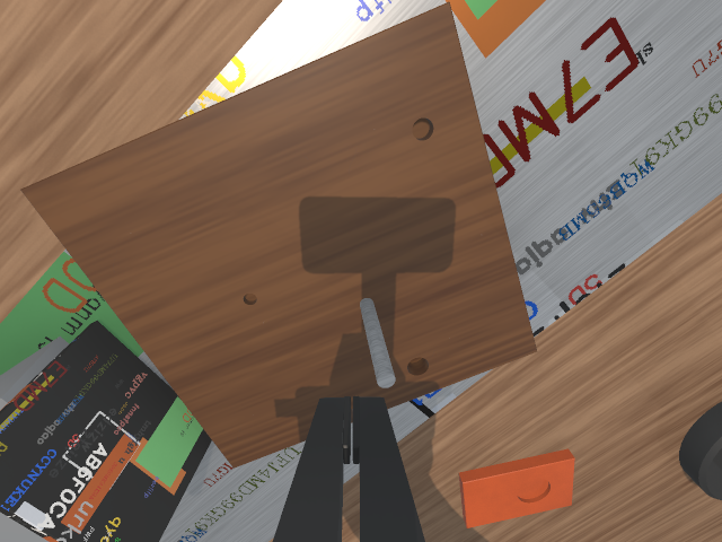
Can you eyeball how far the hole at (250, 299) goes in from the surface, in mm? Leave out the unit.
4
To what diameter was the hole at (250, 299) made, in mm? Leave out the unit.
6
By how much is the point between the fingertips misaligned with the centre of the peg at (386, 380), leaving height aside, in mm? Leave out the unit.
23
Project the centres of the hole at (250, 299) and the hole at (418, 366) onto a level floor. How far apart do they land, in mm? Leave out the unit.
95
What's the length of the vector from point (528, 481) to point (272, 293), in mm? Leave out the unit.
233
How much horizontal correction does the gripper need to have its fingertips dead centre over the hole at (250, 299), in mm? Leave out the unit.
42
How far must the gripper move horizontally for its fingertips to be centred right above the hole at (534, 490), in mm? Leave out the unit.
227
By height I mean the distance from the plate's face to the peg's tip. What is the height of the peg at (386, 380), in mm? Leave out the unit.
58
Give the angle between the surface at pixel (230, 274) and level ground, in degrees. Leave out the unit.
0
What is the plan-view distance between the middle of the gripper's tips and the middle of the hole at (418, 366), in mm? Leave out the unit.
72
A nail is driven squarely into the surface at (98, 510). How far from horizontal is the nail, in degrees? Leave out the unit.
20
